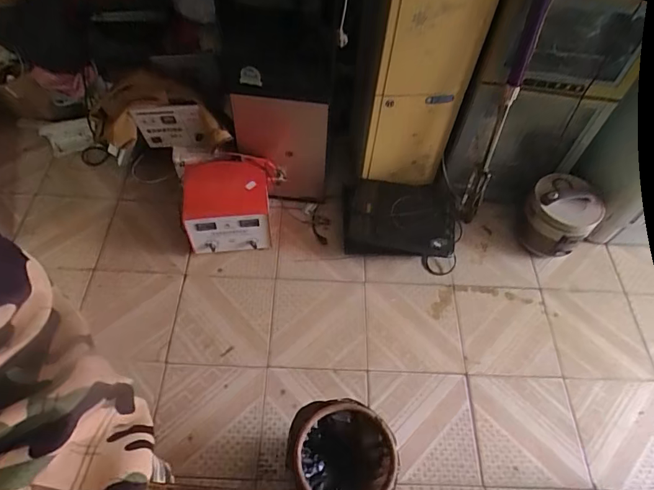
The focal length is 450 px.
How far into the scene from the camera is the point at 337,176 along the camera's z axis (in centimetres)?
140.1

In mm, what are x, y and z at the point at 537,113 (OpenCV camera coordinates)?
(568, -356, 1216)

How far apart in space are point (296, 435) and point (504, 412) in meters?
0.598

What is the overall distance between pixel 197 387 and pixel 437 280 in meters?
0.770

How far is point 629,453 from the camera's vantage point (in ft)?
3.967

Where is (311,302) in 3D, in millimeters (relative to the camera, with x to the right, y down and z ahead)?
(-47, 173, 1340)

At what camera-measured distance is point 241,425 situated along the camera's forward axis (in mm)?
1183

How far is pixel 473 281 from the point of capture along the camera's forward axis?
1.392 meters

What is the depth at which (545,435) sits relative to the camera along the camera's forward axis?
1.205 meters

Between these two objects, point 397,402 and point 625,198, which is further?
point 625,198

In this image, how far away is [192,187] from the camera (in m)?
1.357

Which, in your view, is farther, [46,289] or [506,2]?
[506,2]

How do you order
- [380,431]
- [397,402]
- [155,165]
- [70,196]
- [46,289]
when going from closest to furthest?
[46,289] < [380,431] < [397,402] < [155,165] < [70,196]

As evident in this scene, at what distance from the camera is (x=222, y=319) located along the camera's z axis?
1.321 m

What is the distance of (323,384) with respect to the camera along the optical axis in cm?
125.1

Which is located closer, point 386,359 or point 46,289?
point 46,289

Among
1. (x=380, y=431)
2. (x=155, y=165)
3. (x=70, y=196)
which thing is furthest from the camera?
(x=70, y=196)

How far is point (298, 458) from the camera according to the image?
96.9cm

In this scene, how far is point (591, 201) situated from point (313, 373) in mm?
953

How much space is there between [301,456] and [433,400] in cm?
43.0

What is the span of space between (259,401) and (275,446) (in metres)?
0.120

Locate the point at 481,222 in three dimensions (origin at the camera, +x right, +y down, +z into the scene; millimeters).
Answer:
(499, -71, 1457)

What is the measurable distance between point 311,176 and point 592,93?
2.594ft
